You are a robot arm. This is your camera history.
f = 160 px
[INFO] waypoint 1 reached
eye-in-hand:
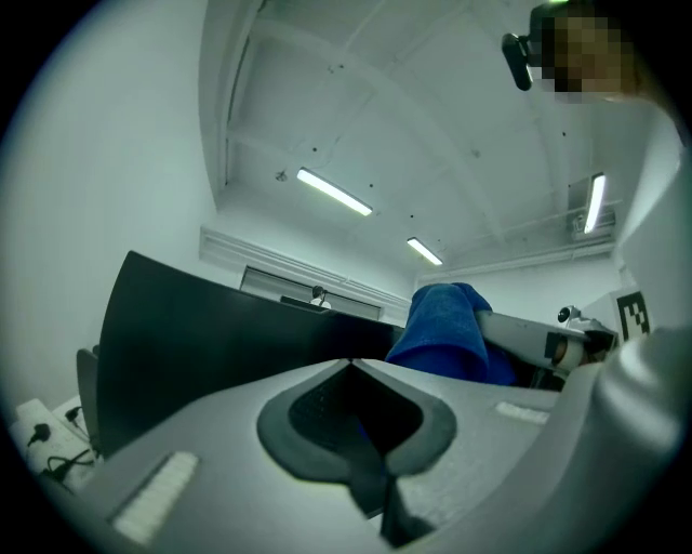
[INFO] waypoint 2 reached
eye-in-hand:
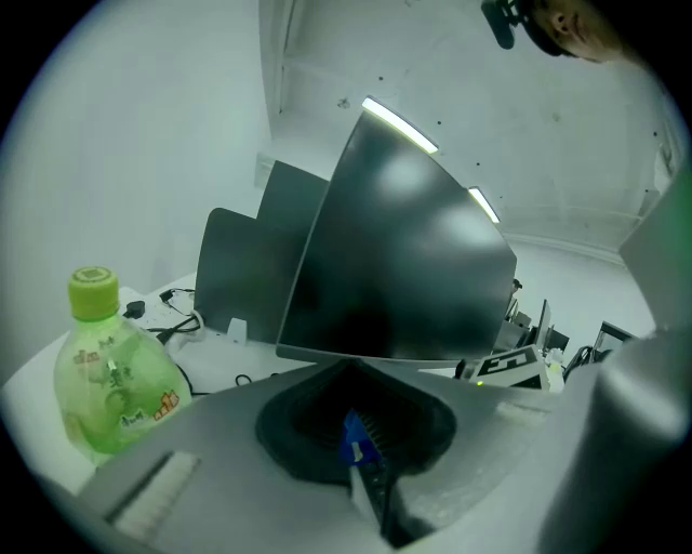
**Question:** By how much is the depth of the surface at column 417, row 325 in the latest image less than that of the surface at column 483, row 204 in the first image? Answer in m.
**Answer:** 1.96 m

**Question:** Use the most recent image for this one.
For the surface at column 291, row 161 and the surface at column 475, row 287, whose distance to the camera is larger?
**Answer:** The surface at column 291, row 161

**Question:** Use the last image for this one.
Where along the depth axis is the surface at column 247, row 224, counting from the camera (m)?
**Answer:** 0.26 m

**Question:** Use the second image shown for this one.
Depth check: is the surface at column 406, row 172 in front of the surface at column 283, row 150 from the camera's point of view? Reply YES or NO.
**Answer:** YES

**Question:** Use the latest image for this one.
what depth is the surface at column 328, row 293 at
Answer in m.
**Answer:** 0.18 m

